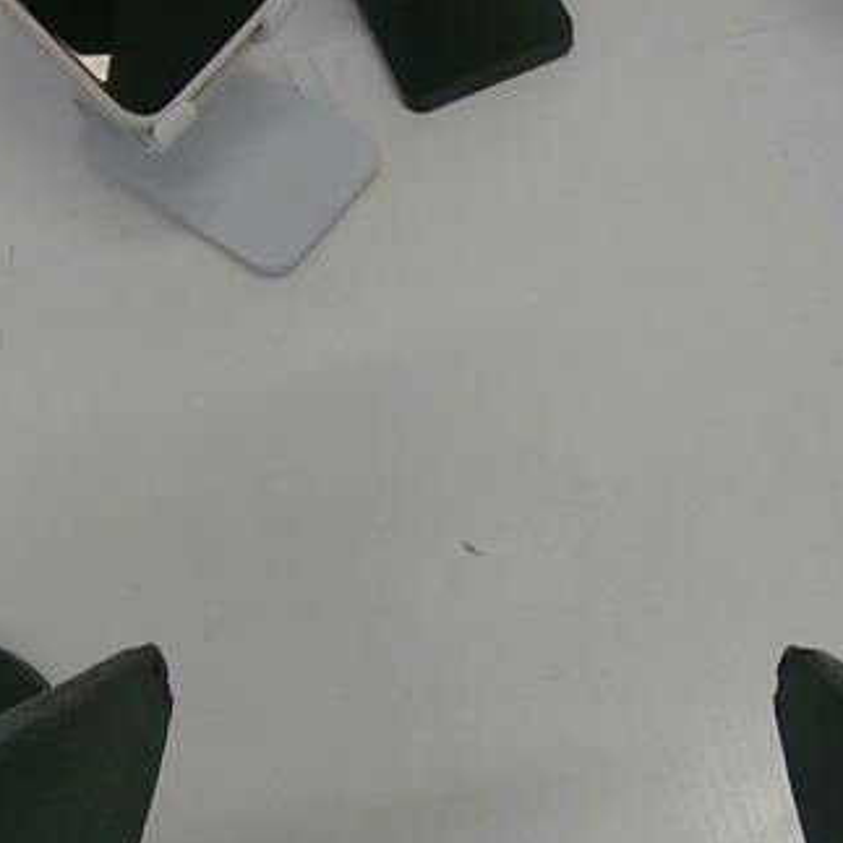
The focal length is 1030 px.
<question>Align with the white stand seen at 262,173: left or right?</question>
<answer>left</answer>
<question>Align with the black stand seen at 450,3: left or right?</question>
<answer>left</answer>
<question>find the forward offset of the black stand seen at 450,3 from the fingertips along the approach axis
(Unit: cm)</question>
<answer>33</answer>
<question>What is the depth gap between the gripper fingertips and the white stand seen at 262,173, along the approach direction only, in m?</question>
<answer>0.27</answer>
